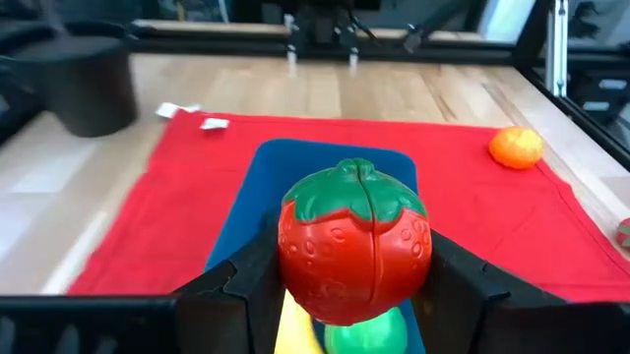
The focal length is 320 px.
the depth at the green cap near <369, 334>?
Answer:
17.3 cm
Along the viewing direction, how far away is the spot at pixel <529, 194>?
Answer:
32.4 cm
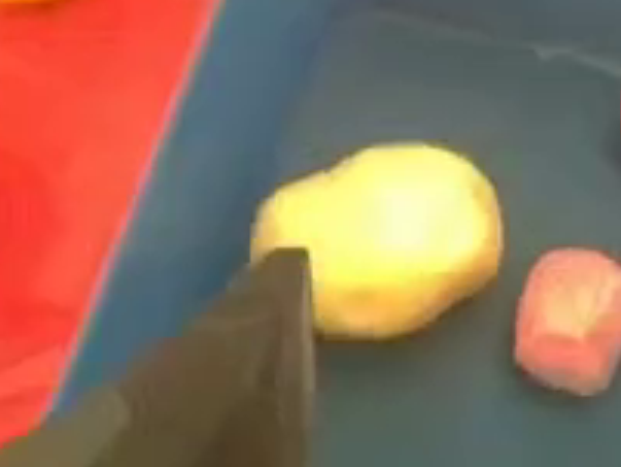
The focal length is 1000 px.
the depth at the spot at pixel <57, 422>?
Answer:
7.2 cm
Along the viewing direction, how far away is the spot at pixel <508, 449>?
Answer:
23.6 cm
